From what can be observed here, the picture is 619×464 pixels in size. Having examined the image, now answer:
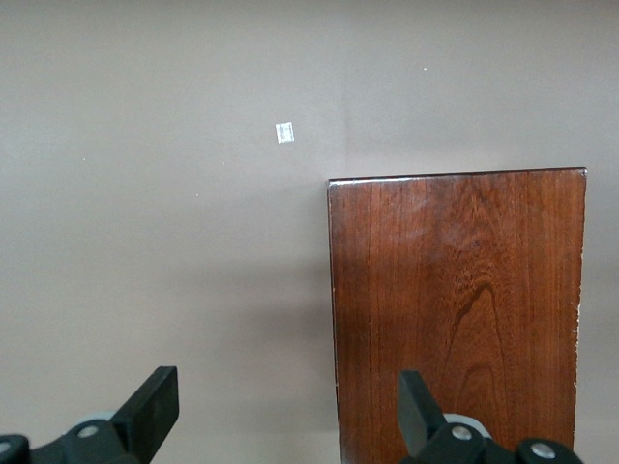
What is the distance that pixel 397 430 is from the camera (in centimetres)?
40.4

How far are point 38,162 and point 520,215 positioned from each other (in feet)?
2.19

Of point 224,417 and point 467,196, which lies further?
point 224,417

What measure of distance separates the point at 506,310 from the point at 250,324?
0.38 m

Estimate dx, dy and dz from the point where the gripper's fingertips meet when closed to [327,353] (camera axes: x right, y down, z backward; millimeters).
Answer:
(35, 130, -449)

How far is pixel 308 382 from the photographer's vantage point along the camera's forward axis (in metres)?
0.62

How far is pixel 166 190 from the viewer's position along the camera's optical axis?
578mm

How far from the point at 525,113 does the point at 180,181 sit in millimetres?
533

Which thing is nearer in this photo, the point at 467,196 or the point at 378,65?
the point at 467,196

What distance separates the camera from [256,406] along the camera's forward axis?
0.63 metres

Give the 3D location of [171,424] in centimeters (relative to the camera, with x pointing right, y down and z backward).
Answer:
(-5.4, 7.3, -14.4)

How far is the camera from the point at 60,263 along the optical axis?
1.956 feet

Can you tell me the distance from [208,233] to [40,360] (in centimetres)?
36.2

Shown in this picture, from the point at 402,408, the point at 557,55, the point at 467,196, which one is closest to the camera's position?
the point at 402,408

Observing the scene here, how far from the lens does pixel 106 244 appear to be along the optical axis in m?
0.59

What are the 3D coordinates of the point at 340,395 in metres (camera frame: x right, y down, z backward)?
(0.030, 0.171, -0.399)

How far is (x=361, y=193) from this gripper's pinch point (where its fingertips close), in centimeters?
23.6

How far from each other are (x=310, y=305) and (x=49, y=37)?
1.837 feet

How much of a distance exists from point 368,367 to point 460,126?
0.38 meters

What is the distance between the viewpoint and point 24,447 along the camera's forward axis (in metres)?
0.10

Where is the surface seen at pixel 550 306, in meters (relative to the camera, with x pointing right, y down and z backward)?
(0.247, 0.074, -0.385)

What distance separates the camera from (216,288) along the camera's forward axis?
1.969ft

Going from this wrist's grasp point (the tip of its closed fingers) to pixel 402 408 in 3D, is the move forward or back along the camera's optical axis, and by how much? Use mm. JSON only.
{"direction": "back", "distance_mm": 23}

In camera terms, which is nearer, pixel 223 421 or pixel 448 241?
pixel 448 241

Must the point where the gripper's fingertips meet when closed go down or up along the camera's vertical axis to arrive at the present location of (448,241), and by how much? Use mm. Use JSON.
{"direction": "up", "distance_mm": 57}

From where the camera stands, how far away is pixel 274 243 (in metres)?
0.59

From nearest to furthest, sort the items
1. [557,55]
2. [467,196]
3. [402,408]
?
[402,408] → [467,196] → [557,55]
